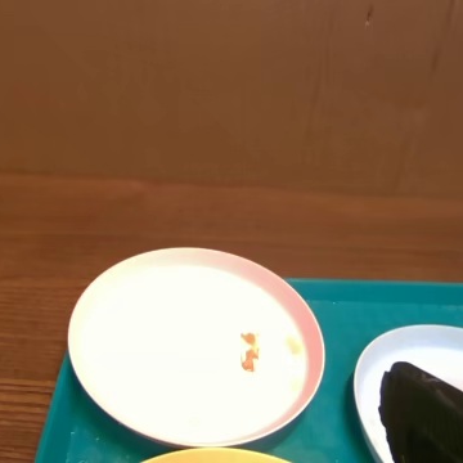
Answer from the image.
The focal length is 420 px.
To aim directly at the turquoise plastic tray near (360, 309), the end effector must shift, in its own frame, down.
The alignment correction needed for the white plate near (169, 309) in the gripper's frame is 10 mm left and 140 mm down.
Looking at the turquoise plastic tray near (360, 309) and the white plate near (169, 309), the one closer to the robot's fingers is the white plate.
